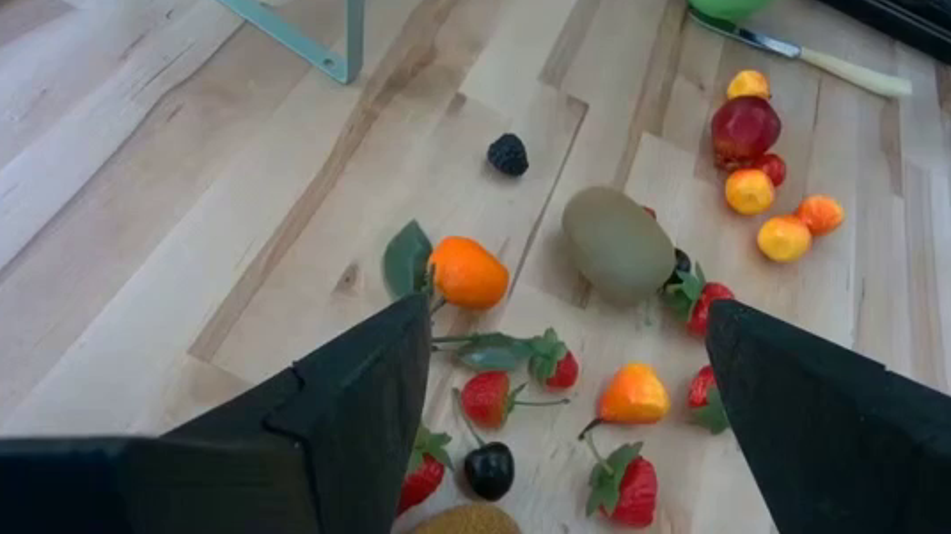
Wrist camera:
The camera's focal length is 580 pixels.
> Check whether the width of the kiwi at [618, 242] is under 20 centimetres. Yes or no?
yes
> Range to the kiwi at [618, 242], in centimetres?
Around 31.9 centimetres.
